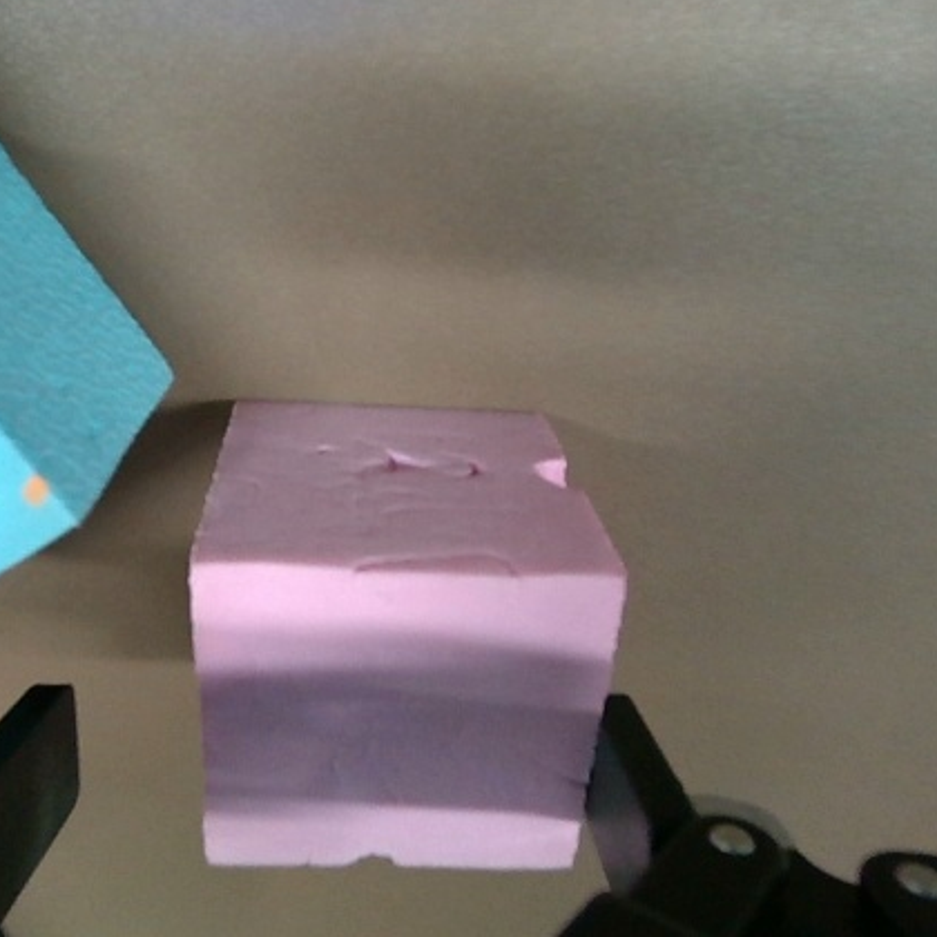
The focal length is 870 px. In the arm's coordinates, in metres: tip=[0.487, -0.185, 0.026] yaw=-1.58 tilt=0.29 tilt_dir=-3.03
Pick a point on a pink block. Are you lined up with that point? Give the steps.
Pink block: pixel (402, 636)
Spot straight below the gripper: (332, 738)
Offset right in the picture ≈ 0.013 m
Offset up in the picture ≈ 0.042 m
Picture right, in the arm's axes = (cos(yaw), sin(yaw)) = (cos(-1.58), sin(-1.58)) = (-0.009, -1.000)
Picture up, in the arm's axes = (-sin(yaw), cos(yaw)) = (1.000, -0.009)
Move = offset right × picture right + offset up × picture up = 0.013 × (-0.009, -1.000) + 0.042 × (1.000, -0.009) = (0.042, -0.013) m
Goal = tip + move = (0.487, -0.185) + (0.042, -0.013) = (0.529, -0.198) m
Length of the move = √(0.042² + (-0.013)²) = 0.044 m
Lined up (within 0.02 m)? 0.044 ≥ 0.02, so no
